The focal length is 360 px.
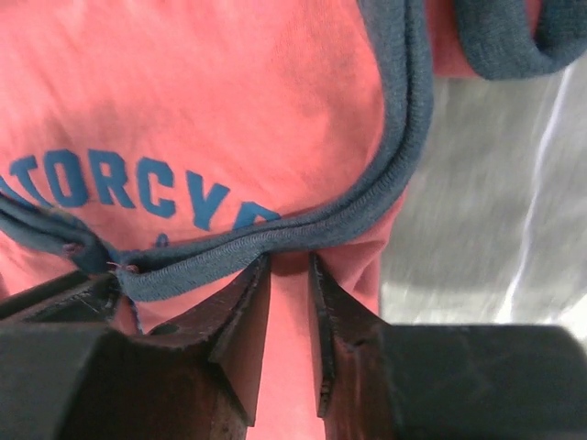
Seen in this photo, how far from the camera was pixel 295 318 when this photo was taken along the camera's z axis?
6.18 inches

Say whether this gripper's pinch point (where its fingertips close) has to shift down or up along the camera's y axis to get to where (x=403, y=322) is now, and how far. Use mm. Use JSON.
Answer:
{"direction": "down", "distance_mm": 25}

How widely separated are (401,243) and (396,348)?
0.344 feet

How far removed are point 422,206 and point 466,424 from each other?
10.7 centimetres

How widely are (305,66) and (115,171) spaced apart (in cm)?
9.7

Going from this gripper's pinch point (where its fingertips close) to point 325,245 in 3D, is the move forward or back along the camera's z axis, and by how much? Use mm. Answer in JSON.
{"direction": "back", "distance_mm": 19}

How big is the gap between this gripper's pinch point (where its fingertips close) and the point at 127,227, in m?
0.080

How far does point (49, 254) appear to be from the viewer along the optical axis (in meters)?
0.189

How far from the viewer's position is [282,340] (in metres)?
0.165

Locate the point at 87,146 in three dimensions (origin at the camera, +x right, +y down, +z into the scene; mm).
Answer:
(-92, -31, 154)

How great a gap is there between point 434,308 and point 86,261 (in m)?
0.162

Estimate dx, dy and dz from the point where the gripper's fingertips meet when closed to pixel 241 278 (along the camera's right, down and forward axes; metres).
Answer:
(-0.014, 0.001, -0.033)

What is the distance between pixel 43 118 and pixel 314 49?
12.4cm

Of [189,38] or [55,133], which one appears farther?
[55,133]

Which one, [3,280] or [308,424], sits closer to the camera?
[308,424]

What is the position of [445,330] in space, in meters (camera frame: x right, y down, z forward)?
(0.013, 0.010, 0.033)

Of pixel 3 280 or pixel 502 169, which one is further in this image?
pixel 3 280

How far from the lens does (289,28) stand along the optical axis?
107mm

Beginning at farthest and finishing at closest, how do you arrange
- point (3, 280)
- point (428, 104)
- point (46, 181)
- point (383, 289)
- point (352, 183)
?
point (3, 280) > point (46, 181) > point (383, 289) > point (352, 183) > point (428, 104)

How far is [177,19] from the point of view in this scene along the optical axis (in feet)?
0.384

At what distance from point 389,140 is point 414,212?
0.034m

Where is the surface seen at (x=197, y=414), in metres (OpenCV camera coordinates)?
(-0.019, 0.036, 0.066)

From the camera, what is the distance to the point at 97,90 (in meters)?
0.140

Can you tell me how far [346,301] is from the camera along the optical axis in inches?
3.72

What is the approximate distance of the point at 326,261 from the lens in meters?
0.134

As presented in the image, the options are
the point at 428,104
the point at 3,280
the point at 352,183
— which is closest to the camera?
the point at 428,104

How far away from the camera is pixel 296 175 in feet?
0.420
